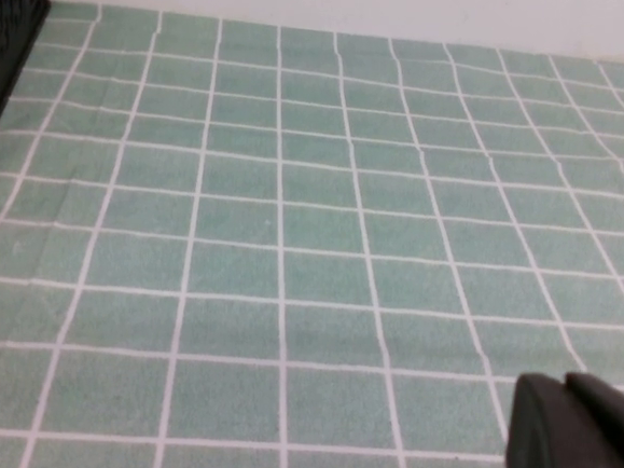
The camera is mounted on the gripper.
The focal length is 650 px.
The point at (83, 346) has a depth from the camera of 27 centimeters.
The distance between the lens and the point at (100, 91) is 42 centimeters.
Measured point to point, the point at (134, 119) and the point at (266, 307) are 17 centimeters apart.
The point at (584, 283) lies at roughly 37 centimeters from the camera.
